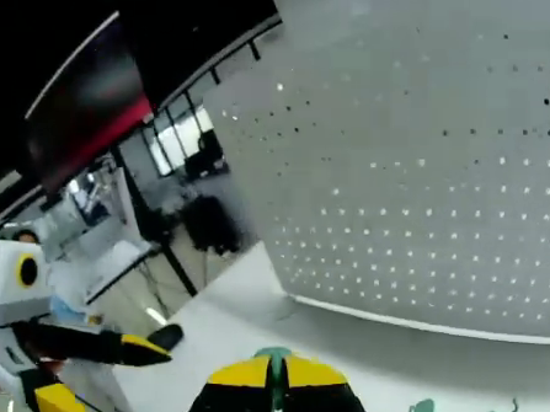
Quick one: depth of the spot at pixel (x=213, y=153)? I'd say 115.5in.
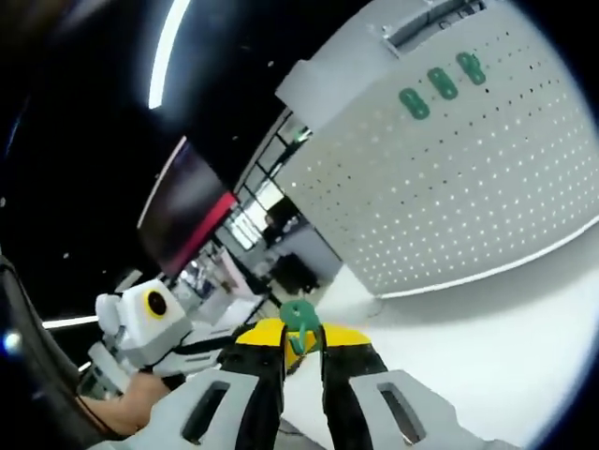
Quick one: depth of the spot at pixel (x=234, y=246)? I'd say 210.0in.
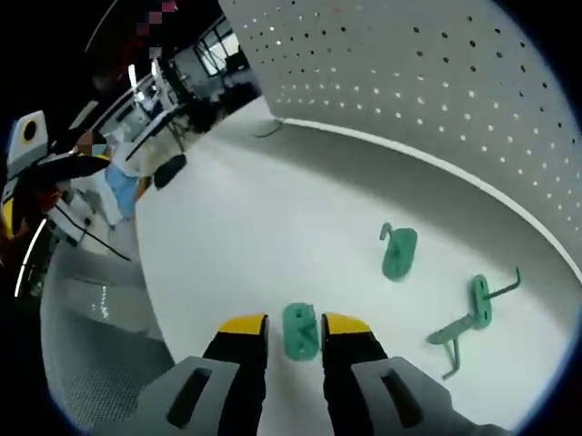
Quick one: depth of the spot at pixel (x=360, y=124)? I'd say 8.6in.
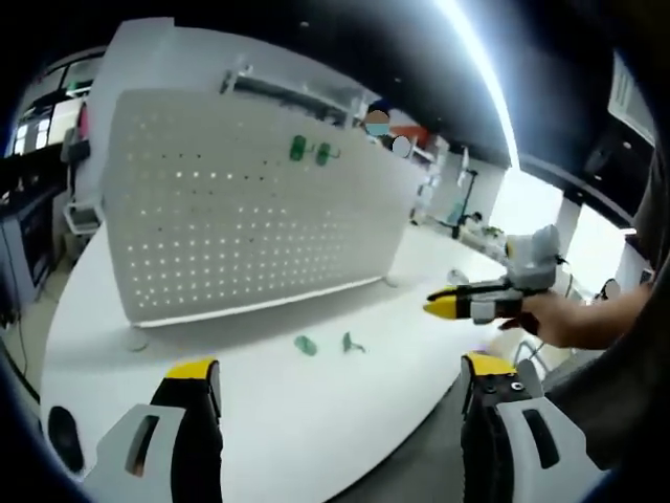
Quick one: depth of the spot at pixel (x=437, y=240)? I'd say 61.8in.
